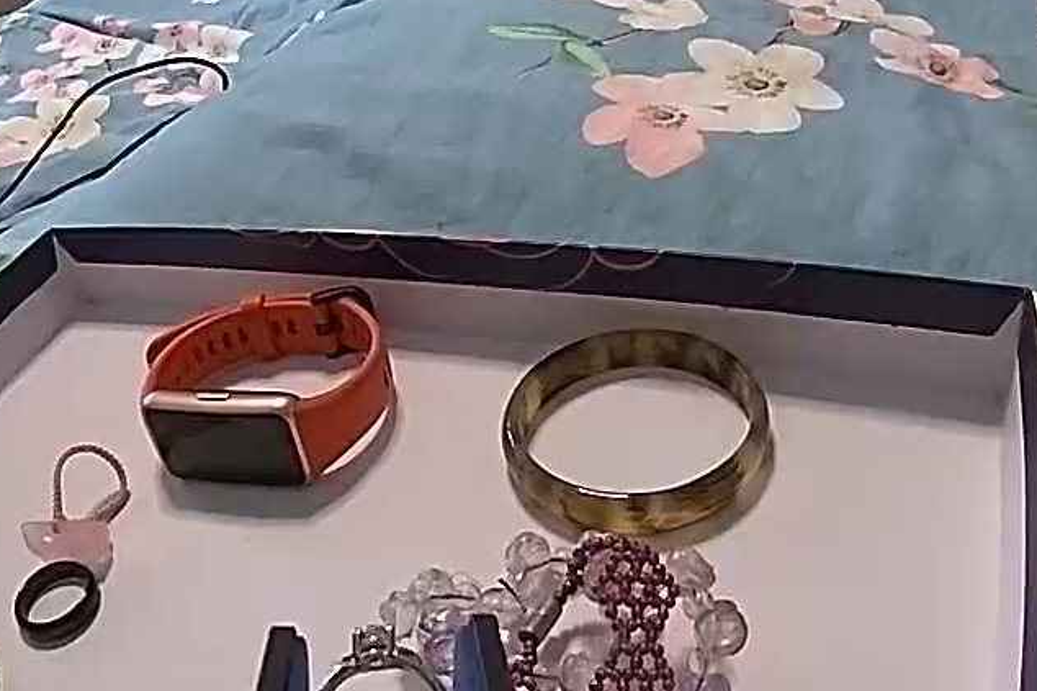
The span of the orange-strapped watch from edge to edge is sixty-two millimetres.
